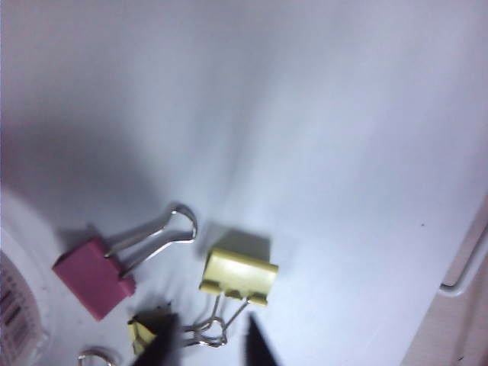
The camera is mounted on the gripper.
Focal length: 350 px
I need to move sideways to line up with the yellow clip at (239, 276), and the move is 5 mm right.
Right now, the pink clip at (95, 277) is 54 mm from the gripper tips.
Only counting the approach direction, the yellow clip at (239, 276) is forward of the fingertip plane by 28 mm.
